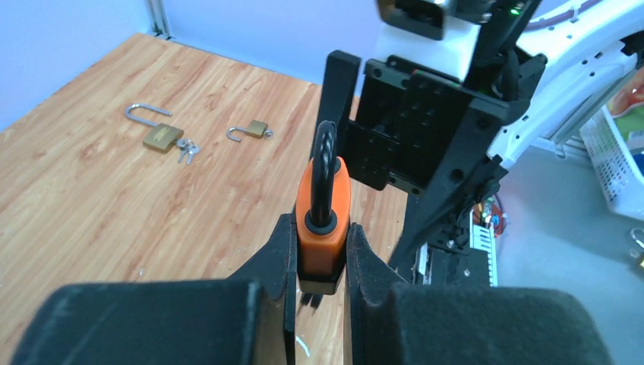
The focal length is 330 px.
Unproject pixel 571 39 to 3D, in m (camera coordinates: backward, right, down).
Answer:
(-0.307, 0.231, -0.139)

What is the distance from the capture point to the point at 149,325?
32 millimetres

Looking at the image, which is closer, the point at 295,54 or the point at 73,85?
the point at 73,85

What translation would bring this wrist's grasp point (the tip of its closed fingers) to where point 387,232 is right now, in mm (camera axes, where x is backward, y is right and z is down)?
(-402, 101, 59)

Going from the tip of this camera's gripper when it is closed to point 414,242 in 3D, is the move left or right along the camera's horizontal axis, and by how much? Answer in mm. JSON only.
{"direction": "right", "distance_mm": 57}

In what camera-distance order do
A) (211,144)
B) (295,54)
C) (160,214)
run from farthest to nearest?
(295,54)
(211,144)
(160,214)

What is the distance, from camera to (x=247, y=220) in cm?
52.6

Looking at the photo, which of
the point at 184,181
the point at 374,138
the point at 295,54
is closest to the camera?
the point at 374,138

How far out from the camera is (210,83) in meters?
0.71

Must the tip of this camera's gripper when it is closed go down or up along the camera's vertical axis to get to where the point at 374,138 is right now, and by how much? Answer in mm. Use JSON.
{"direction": "up", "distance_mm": 53}

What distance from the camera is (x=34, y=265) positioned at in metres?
0.43

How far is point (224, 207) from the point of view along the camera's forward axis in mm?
532

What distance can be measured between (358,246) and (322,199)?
2.1cm

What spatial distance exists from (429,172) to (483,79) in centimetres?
10.4

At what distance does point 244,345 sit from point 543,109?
504 mm

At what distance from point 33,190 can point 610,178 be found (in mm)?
1045

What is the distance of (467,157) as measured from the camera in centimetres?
19.3

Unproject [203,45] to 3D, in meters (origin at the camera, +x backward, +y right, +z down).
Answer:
(-0.863, -0.328, -0.372)

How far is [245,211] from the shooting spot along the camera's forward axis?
0.53 metres

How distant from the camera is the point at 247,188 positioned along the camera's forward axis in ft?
1.84

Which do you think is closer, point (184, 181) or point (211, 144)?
point (184, 181)

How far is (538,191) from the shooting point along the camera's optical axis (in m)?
0.67

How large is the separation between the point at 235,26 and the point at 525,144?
694mm

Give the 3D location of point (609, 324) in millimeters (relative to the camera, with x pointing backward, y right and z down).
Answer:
(-509, 442, 217)

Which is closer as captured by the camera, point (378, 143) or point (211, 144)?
point (378, 143)

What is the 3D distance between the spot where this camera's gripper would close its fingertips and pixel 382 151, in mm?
110

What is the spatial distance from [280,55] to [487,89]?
65.7 cm
